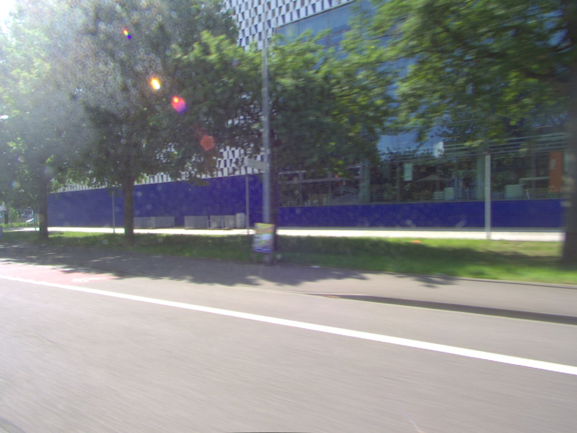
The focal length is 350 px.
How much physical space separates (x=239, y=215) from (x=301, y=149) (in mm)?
19960

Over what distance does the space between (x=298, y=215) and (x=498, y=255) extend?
1830 cm

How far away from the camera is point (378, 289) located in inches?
295

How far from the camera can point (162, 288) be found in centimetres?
813

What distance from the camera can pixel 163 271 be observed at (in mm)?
10626

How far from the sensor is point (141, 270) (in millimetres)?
10942

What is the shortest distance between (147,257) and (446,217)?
785 inches

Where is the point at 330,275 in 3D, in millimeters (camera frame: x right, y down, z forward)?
(1064, 1469, 9157)

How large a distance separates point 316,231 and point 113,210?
29.4m

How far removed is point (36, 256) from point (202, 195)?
19992mm

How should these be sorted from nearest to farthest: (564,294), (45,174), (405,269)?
1. (564,294)
2. (405,269)
3. (45,174)

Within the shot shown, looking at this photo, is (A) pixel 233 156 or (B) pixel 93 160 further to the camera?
(A) pixel 233 156

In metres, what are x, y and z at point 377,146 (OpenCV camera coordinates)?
(4.05, -3.09, 16.57)

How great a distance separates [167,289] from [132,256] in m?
7.48

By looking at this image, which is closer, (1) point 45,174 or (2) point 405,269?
(2) point 405,269

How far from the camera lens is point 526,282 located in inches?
311

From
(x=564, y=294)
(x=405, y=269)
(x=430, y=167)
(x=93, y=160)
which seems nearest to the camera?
(x=564, y=294)

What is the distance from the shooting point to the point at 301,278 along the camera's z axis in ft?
29.7

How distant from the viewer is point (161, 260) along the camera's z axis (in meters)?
13.0

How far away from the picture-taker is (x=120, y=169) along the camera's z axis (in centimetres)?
1900

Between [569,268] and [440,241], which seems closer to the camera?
[569,268]

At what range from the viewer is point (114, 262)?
12.9 m

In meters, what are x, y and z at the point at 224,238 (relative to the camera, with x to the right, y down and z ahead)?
(-4.04, 1.33, 21.94)
